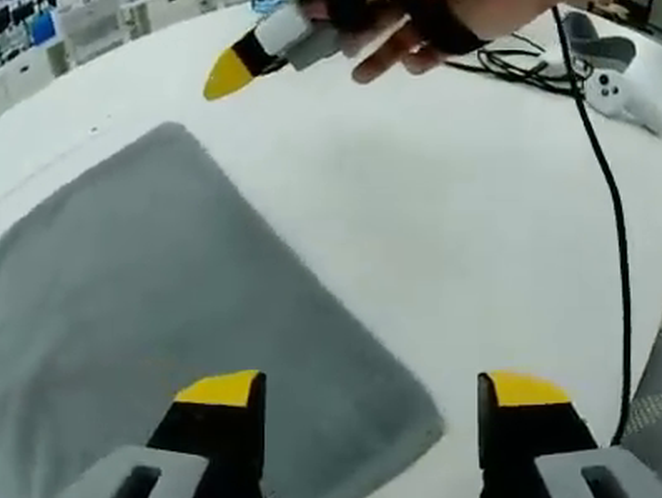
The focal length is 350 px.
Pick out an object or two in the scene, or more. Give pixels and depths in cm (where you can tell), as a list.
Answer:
- black cable [617,210]
- grey towel [115,293]: 21.7 cm
- white table [431,194]: 25.7 cm

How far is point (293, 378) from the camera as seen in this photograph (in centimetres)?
17.5

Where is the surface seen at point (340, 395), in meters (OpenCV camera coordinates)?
(0.003, 0.073, 0.167)

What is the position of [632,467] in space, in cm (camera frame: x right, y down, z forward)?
(6.2, 5.1, 4.4)

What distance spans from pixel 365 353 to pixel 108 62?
897 millimetres

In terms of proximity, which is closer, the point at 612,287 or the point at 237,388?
the point at 237,388

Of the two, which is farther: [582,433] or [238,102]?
[238,102]

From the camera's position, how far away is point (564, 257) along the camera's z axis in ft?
0.674

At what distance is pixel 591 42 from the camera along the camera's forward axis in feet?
1.278

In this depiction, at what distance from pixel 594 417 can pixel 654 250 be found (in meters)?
0.161

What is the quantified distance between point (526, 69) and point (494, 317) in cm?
43.8

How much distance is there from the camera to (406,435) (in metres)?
0.150

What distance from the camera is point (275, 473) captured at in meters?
0.143

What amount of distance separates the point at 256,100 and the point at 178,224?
20.0cm

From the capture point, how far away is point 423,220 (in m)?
0.240

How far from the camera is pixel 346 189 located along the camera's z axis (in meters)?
0.267

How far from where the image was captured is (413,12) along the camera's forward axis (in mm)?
174

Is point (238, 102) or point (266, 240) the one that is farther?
point (238, 102)
